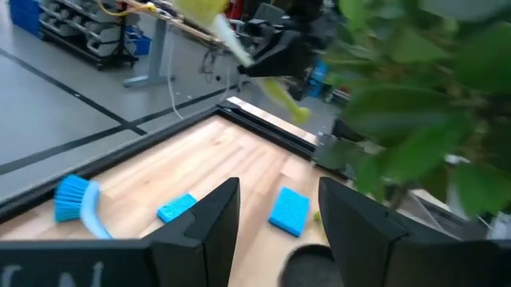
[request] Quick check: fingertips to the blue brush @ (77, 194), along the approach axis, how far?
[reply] 21.0cm
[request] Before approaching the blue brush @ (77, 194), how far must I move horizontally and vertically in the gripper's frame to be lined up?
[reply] Left 25.9cm and down 12.7cm
